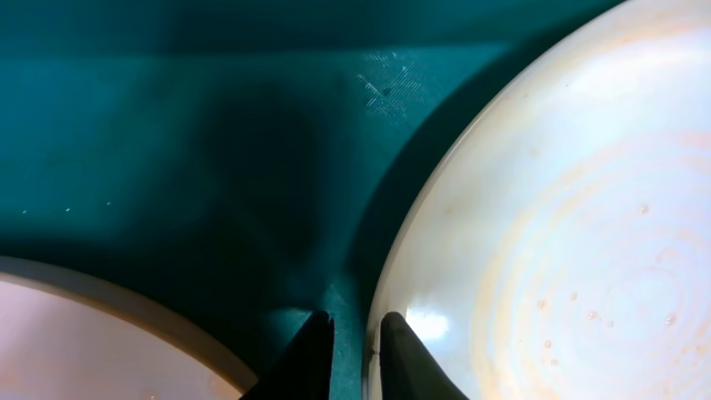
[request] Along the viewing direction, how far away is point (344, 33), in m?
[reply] Around 0.09 m
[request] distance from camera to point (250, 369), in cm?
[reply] Around 11 cm
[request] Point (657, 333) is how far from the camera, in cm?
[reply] Around 12 cm
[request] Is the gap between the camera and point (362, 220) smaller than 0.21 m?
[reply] Yes
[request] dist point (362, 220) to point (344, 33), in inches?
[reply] Around 2 in
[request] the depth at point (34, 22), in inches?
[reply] Around 3 in
